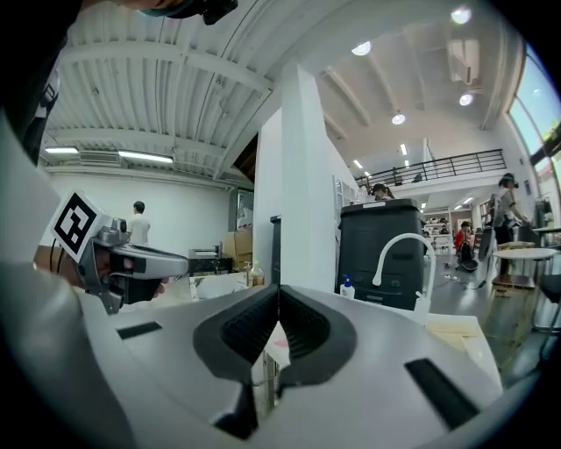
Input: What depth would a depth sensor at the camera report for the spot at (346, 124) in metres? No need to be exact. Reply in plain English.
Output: The z-distance from the camera to the spot at (346, 124) is 4.4 meters.
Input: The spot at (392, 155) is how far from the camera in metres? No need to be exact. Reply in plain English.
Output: From the viewpoint of this photo, the spot at (392, 155) is 4.1 meters away.
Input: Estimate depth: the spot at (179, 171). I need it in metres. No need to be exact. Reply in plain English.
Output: In this image, the depth of the spot at (179, 171) is roughly 3.1 meters.
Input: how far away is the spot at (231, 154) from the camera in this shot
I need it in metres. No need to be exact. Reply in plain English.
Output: The spot at (231, 154) is at a depth of 2.4 meters.
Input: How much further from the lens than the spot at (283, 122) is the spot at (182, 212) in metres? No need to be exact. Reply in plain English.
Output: Behind the spot at (283, 122), at a greater camera distance, sits the spot at (182, 212), by 2.4 meters.
